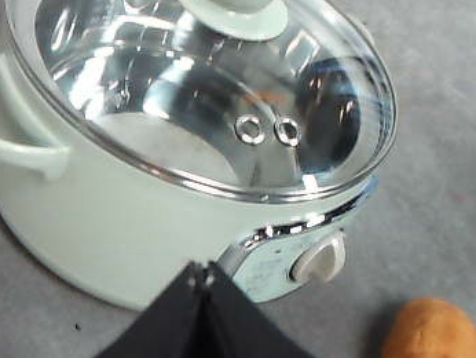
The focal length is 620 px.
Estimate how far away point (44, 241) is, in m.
0.35
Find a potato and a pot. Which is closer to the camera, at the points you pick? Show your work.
Potato: pixel (434, 347), depth ≈ 38.7 cm
Pot: pixel (186, 108), depth ≈ 48.2 cm
Compare the depths: 38.7 < 48.2
Closer to the camera: potato
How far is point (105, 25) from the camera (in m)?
0.42
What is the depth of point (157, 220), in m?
0.30
